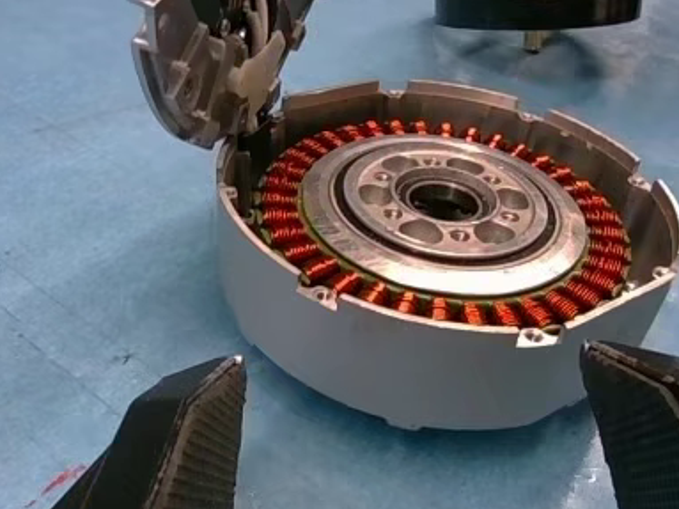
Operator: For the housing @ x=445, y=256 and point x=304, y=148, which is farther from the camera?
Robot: point x=304, y=148
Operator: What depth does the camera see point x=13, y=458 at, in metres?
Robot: 0.115
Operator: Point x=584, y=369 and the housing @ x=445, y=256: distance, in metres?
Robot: 0.033
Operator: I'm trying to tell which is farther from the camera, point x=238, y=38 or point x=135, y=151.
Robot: point x=135, y=151
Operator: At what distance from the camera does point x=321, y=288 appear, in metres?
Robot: 0.112
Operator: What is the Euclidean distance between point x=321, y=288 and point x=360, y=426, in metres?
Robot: 0.032
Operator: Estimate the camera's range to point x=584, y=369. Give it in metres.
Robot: 0.109
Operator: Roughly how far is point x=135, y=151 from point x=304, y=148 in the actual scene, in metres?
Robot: 0.059
